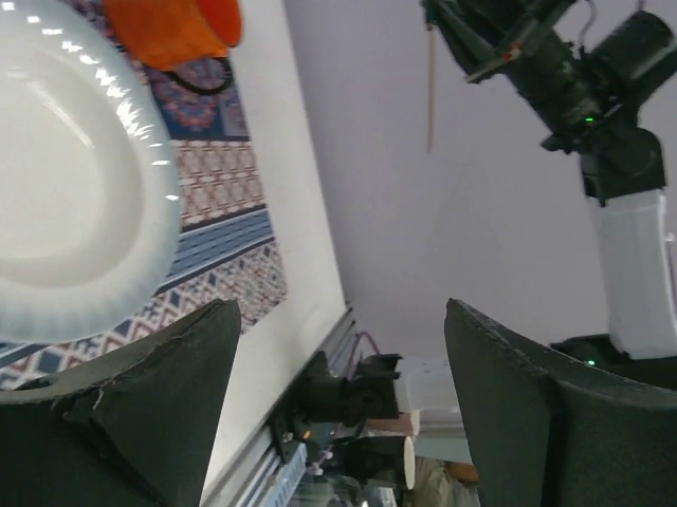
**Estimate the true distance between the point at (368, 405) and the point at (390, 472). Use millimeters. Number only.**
229

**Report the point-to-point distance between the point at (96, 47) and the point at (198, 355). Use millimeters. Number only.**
268

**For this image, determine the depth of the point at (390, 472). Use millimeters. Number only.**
679

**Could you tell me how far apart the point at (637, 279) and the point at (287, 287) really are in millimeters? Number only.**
417

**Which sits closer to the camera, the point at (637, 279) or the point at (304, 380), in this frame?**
point at (637, 279)

